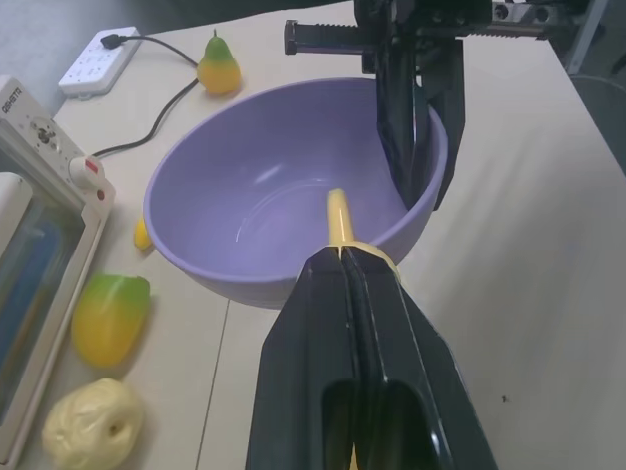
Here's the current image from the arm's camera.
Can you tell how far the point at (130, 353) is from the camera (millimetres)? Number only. 364
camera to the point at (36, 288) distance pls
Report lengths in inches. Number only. 13.1
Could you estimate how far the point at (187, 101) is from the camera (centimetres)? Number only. 60.3
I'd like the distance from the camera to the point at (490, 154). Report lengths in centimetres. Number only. 41.1
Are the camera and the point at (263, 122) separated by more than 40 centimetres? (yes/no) No.
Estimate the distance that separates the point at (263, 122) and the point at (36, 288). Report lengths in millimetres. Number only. 259
